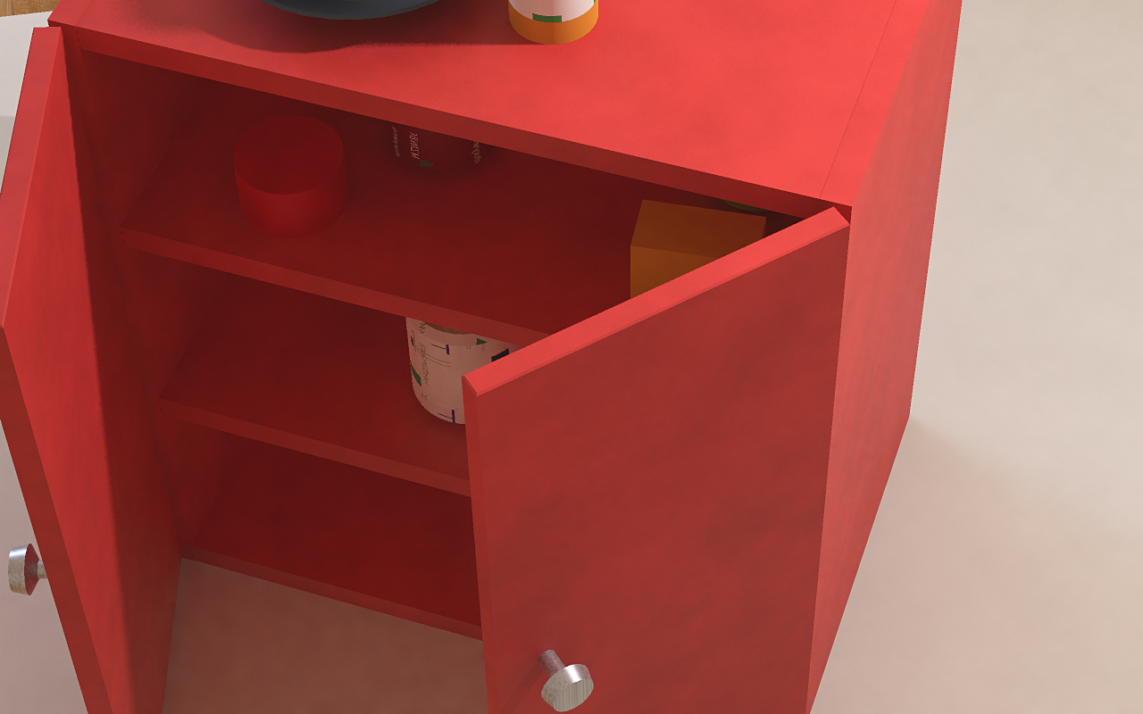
Q1. From the camera, how far is pixel (426,52)? Give it in feet. Round it.
A1. ~4 ft

Q2. Depth estimate for pixel (450,559), please. Give it in feet. Round it.
A2. ~5 ft

Q3. how far is it pixel (426,52) to pixel (593,633)
Give it in feet. Round it.
A3. ~1 ft

Q4. How far into the scene is pixel (593,633), counting from the camera? Give it in feet. Round it.
A4. ~4 ft

Q5. does pixel (940,119) exceed 3 ft in distance from the camera
A5. yes

